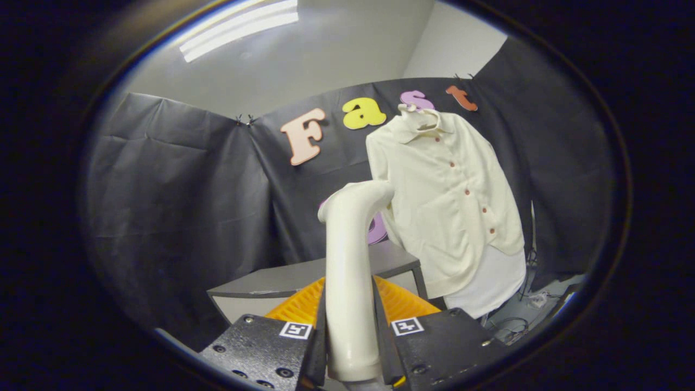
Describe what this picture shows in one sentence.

A gripper holds a smooth cream-coloured object with a bent top in front of a cream shirt and a black curtain decorated with colourful letters.

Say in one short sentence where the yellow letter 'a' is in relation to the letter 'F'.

The yellow 'a' is just to the right of the 'F'.

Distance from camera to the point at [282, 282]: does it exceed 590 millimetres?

No.

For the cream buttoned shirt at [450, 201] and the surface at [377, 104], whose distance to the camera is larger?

The more distant is the surface at [377, 104].

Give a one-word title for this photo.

Gripper

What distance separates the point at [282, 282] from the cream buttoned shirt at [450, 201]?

499 millimetres or so.

